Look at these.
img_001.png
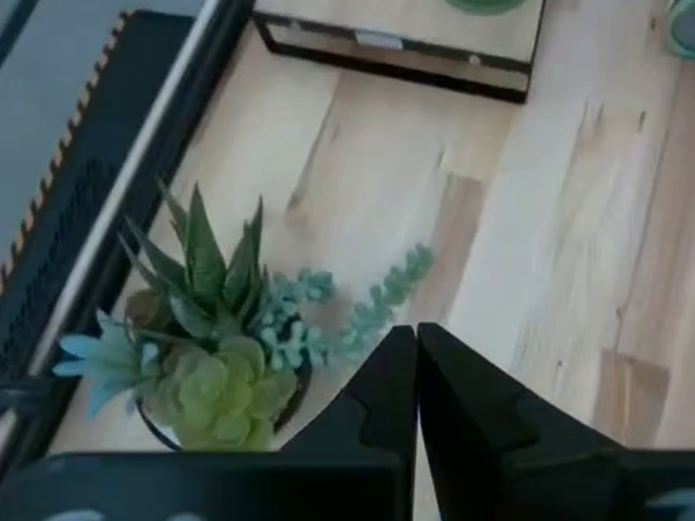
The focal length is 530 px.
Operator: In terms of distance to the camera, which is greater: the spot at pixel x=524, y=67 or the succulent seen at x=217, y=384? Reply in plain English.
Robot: The spot at pixel x=524, y=67 is further away.
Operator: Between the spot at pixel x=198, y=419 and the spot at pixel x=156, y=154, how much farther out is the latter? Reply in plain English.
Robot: About 12.4 centimetres further away.
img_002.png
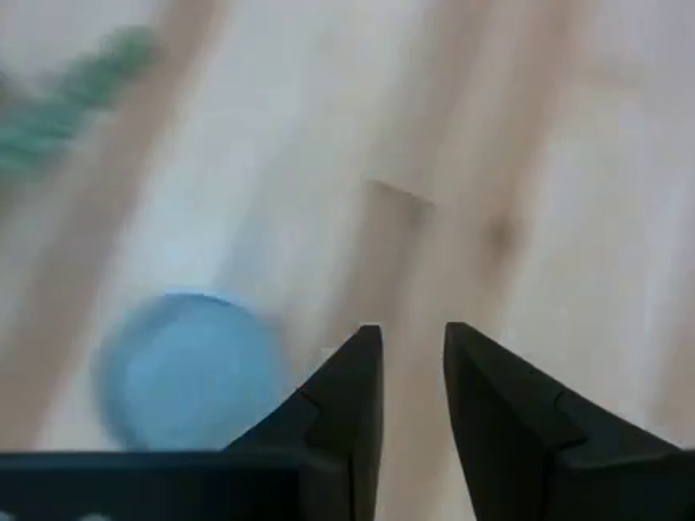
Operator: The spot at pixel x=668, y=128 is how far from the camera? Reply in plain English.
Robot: 27.7 centimetres or so.
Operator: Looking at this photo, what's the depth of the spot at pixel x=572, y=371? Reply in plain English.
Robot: 25.5 centimetres, roughly.
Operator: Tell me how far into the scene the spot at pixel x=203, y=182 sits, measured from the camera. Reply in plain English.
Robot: 24.8 centimetres.
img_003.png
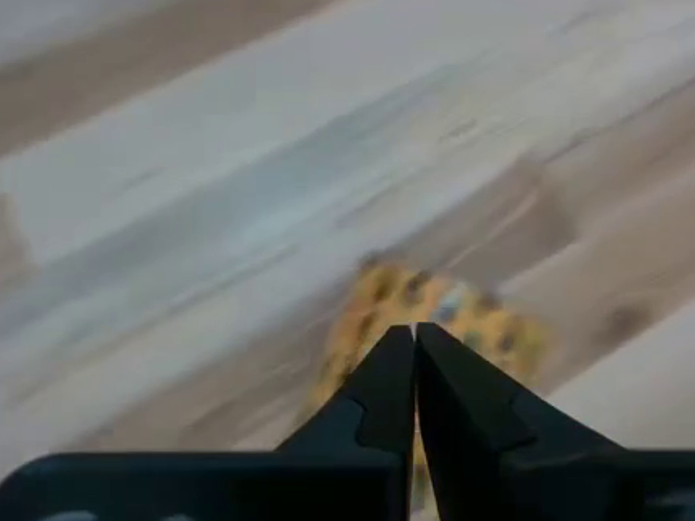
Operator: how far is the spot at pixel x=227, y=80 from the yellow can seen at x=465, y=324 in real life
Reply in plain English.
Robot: I'd say 13.2 centimetres.
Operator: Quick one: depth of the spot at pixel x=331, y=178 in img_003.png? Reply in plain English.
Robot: 20.3 centimetres from the camera.
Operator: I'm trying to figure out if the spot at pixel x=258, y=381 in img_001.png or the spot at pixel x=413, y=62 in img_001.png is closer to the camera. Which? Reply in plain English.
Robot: Looks like the spot at pixel x=258, y=381 in img_001.png.
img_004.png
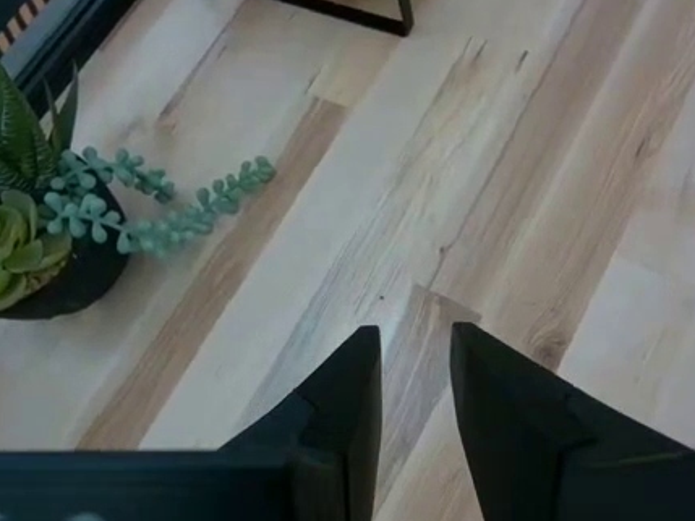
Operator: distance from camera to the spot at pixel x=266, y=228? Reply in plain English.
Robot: Close to 32.2 centimetres.
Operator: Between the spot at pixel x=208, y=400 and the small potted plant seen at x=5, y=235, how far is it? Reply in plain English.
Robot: I get 13.5 centimetres.
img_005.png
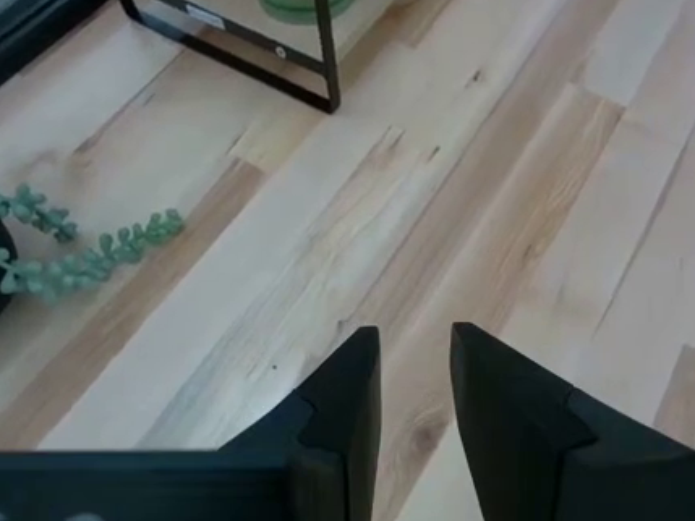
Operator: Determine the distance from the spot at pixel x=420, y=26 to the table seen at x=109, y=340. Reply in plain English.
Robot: Roughly 31.5 centimetres in a straight line.
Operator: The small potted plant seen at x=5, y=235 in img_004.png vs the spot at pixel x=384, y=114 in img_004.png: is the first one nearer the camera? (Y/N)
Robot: Y
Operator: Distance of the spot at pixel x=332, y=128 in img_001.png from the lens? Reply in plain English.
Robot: 38.5 centimetres, roughly.
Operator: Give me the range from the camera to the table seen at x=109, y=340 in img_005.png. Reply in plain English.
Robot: Roughly 30.4 centimetres from the viewpoint.
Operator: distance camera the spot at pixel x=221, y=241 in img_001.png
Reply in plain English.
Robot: I'd say 37.8 centimetres.
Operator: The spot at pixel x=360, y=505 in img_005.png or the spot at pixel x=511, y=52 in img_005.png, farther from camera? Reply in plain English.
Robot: I'd go with the spot at pixel x=511, y=52 in img_005.png.
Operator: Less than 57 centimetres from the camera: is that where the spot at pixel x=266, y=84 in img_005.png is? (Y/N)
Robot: Y
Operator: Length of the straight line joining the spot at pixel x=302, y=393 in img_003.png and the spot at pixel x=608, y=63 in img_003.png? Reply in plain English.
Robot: I get 18.6 centimetres.
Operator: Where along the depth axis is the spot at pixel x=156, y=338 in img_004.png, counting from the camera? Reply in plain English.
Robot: Roughly 31.4 centimetres.
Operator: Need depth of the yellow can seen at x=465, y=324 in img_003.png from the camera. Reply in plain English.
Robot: It's 19.6 centimetres away.
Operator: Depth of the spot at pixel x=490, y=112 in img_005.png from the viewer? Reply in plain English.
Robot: About 36.2 centimetres from the camera.
